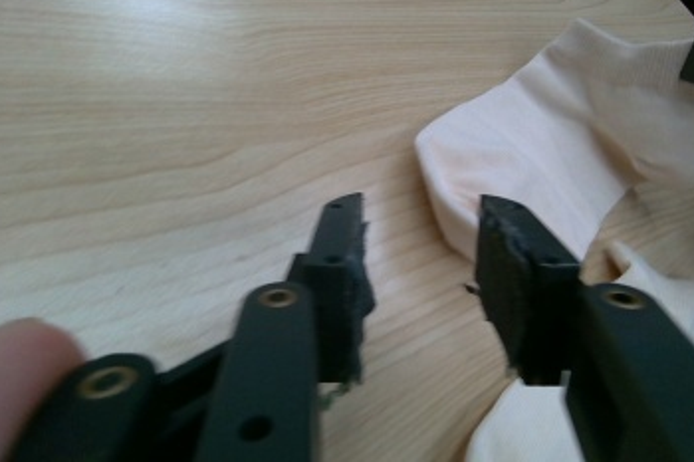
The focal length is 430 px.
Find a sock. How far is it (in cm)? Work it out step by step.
Location: (593, 125)
Endpoints: (522, 70), (612, 206)
Size in pixels = sqrt((612 - 522)^2 + (206 - 70)^2) = 163 px
Real size ≈ 8.1 cm
Distance from the camera = focal length * real size / size in pixels = 430 * 8.1 / 163 = 21.4 cm
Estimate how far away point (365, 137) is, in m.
0.161
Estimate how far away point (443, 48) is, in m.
0.210
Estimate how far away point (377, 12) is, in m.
0.200
